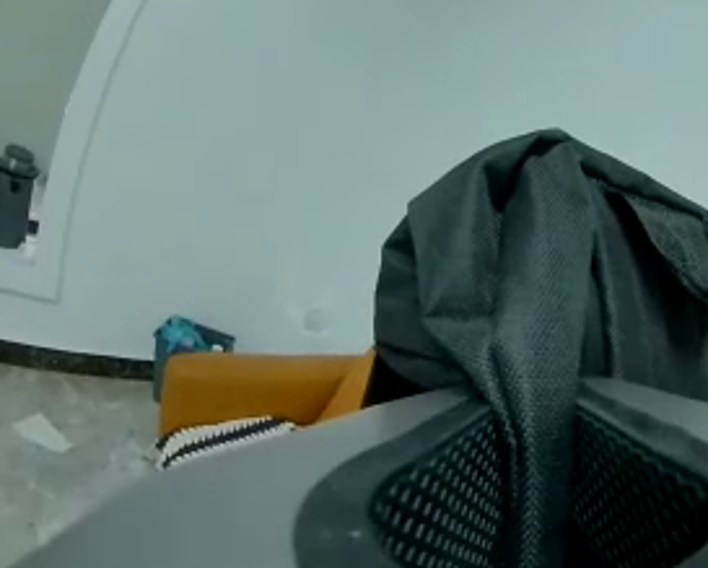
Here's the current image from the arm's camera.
Give the 3D distance separating the spot @ (577,265) and point (276,291). A rough figure will do. Say it as you would aloud.
one hundred sixty-six centimetres

depth of point (354,167)
A rough figure will do. Say it as you would aloud.
one hundred sixty-four centimetres

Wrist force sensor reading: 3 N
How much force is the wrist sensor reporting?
3 N

Camera-to-spot @ (577,265) range? A rough figure will do. Say it as you would aloud.
ten centimetres

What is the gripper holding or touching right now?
A dark grey fabric item

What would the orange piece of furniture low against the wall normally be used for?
It looks like a seat, so it would normally be used for sitting on.

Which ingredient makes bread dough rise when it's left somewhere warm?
Yeast

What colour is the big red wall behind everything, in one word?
White

